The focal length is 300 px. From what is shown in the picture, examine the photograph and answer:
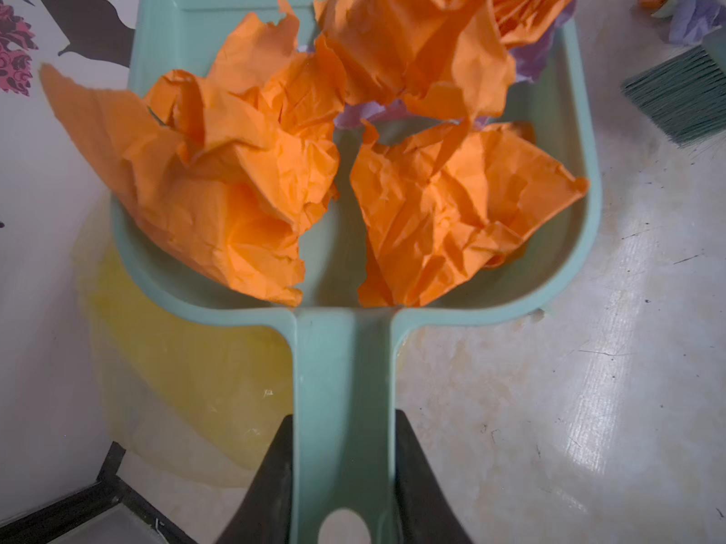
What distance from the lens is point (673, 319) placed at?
0.379 meters

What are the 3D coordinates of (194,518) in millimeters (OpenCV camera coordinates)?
(-237, 321, 416)

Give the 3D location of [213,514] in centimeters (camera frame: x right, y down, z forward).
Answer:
(-20.8, 31.2, 41.4)

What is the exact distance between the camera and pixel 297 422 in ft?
0.247

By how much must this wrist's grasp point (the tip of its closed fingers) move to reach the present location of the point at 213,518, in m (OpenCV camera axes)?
(-0.198, 0.269, 0.317)

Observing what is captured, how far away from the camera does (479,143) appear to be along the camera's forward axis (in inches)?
3.78

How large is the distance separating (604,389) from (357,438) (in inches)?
16.29

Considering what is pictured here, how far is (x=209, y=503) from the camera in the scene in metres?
0.418

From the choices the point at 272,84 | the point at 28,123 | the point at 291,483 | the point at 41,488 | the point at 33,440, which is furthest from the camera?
the point at 41,488

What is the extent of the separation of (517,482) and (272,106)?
0.438m

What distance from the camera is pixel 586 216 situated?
0.086 m

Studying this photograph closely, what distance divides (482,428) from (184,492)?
41.8 centimetres

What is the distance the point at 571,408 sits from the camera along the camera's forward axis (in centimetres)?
37.7

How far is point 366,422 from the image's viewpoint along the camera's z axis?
0.257ft

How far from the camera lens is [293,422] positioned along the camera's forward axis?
75 millimetres

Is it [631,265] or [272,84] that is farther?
[631,265]

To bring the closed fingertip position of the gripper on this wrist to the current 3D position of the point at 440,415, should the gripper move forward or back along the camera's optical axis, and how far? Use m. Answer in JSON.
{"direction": "forward", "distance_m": 0.300}

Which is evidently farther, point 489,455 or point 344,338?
point 489,455

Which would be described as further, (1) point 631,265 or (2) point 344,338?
(1) point 631,265

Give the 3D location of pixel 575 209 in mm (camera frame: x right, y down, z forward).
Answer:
(60, -17, 92)

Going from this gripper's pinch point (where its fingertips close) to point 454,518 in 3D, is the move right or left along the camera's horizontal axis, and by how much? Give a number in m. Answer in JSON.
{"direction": "right", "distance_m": 0.027}

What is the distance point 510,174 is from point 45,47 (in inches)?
17.12

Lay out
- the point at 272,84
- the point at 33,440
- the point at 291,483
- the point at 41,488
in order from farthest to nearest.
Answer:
1. the point at 41,488
2. the point at 33,440
3. the point at 272,84
4. the point at 291,483

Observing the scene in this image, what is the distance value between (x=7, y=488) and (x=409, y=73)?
0.591m

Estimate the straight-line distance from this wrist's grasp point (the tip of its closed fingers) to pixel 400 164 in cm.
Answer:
8.2

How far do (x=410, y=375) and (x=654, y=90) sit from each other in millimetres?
391

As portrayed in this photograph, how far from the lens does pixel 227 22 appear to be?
0.126 meters
